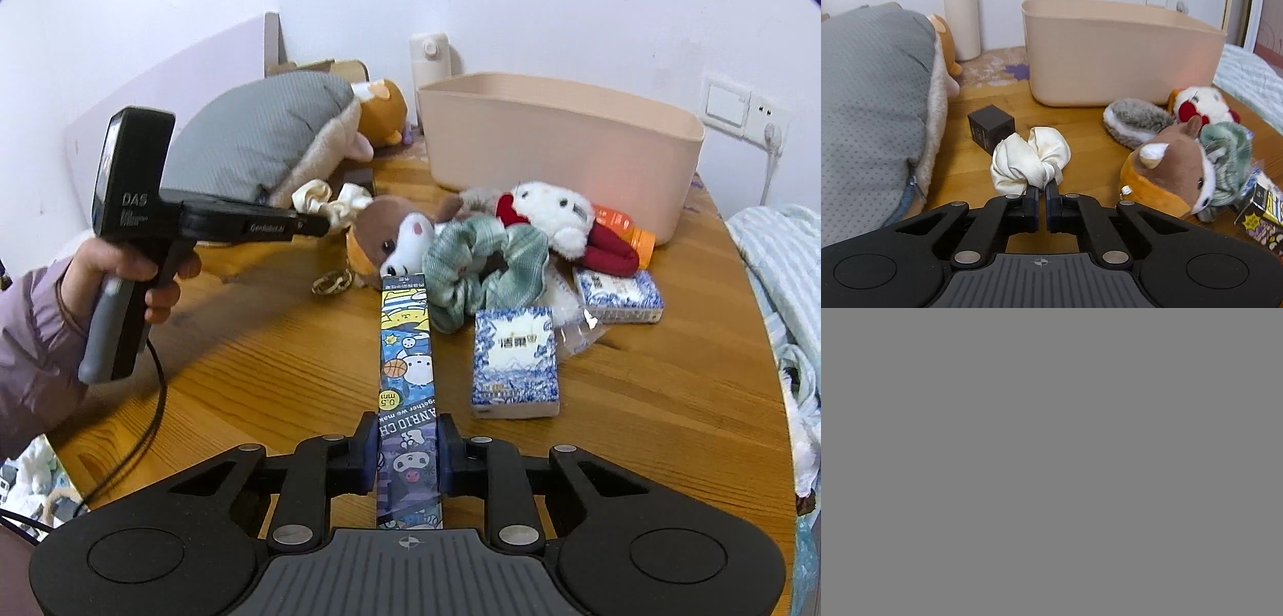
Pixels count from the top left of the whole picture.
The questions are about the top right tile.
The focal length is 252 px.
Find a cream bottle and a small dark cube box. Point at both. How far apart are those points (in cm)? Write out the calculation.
Cream bottle: pixel (961, 14), depth ≈ 42.3 cm
Small dark cube box: pixel (990, 129), depth ≈ 23.0 cm
Difference in the image plane ≈ 23.5 cm
Depth difference = 42.3 − 23.0 = 19.3 cm
Straight-line distance = √(difference in the image plane² + depth difference²) = √(23.5² + 19.3²) = 30.4 cm
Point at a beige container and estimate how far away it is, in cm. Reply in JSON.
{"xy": [1119, 55], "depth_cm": 27.0}
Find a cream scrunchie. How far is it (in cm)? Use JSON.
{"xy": [1030, 165], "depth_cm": 13.3}
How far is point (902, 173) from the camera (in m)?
0.15
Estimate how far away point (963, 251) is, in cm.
6.3
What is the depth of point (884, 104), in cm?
15.8
